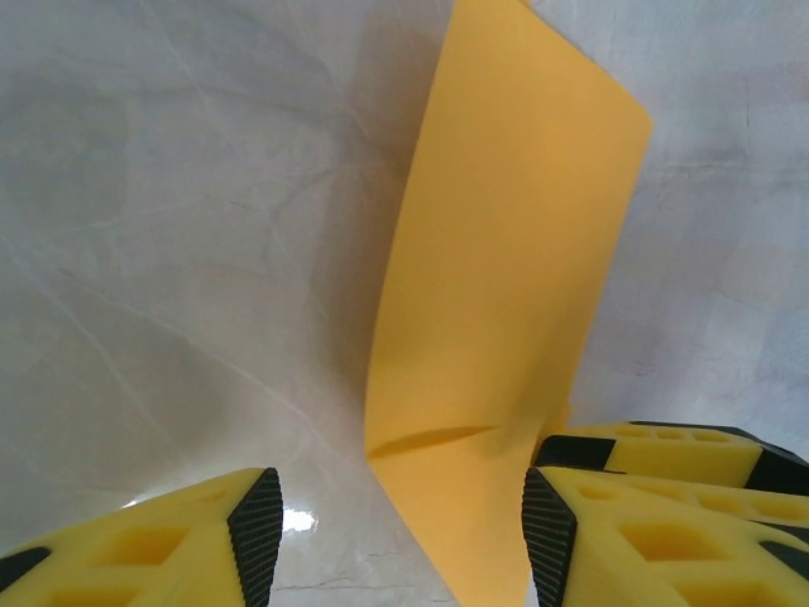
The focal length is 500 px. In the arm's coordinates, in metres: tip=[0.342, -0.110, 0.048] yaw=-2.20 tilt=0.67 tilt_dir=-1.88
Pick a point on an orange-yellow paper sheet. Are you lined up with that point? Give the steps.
Orange-yellow paper sheet: pixel (532, 142)
Spot straight below the gripper: (321, 429)
Gap right in the picture: about 0.064 m
Gap up in the picture: about 0.065 m
Picture right, in the arm's axes = (cos(yaw), sin(yaw)) = (cos(-2.20), sin(-2.20)) = (-0.589, -0.808)
Picture up, in the arm's axes = (-sin(yaw), cos(yaw)) = (0.808, -0.589)
Move = gap right * picture right + gap up * picture up = 0.064 * (-0.589, -0.808) + 0.065 * (0.808, -0.589) = (0.015, -0.090) m
Target = tip + move = (0.342, -0.110) + (0.015, -0.090) = (0.357, -0.200) m
Distance to move = sqrt(0.015^2 + (-0.090)^2) = 0.091 m
Lined up (within 0.02 m)? 0.091 >= 0.02, so no
